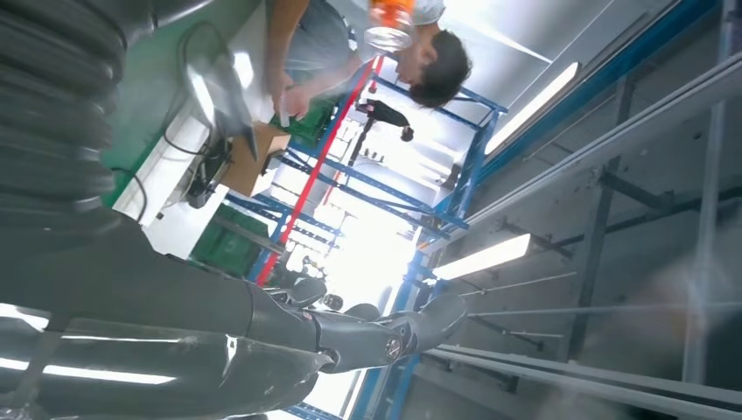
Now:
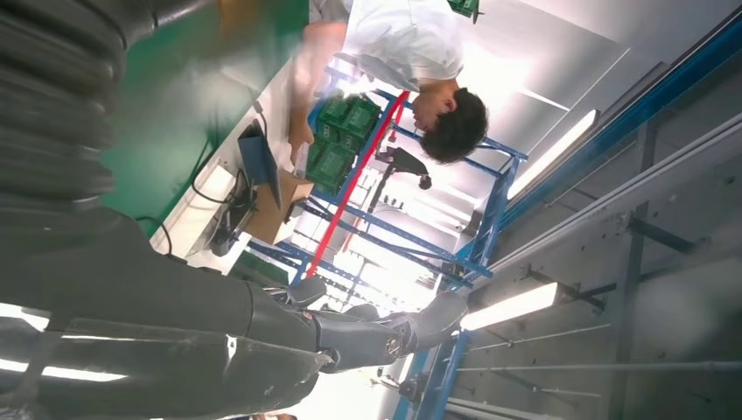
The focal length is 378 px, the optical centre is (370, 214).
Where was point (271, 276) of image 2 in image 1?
[251, 229]
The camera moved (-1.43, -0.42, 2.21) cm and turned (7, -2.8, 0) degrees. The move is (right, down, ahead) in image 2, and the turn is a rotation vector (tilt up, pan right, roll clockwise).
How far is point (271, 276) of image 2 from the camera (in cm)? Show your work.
In image 1: (251, 229)
Lens distortion: small
Corrected for the turn = (251, 229) rotated by (-7, 2.8, 0) degrees = (270, 275)
Disparity in x = 270 - 271 = -1 px, too small to triangulate
Estimated depth ≈ 269.1 cm
